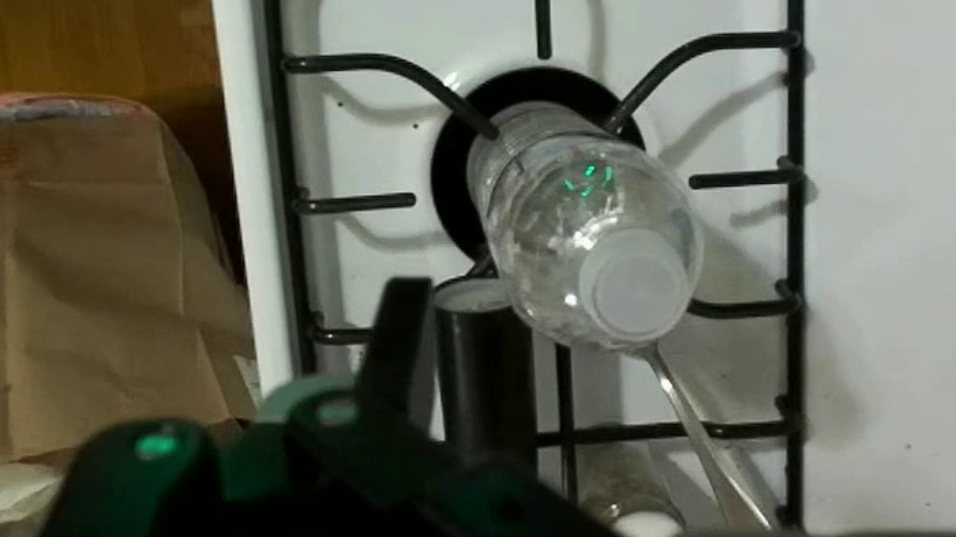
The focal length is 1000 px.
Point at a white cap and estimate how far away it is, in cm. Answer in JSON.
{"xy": [634, 290], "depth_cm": 26.2}
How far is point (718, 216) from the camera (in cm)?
46.5
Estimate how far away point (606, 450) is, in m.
0.47
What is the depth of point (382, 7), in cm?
44.3
